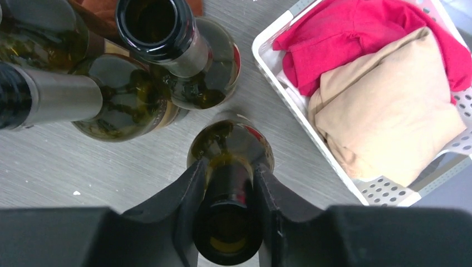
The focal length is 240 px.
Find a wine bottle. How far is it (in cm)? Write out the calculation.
Location: (107, 98)
Opposite edges: (90, 58), (90, 136)
Apparent span = 136 − 58 = 78 px
Actual span ≈ 6.0 cm
Depth = focal length × actual span / apparent span = 240 × 6.0 / 78 = 18.5 cm
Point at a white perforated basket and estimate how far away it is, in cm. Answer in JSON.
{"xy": [380, 192], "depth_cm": 35.0}
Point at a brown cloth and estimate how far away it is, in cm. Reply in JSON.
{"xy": [94, 18], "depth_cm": 23.0}
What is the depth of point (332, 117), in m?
0.287
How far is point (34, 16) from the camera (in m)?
0.169
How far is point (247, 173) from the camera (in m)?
0.141
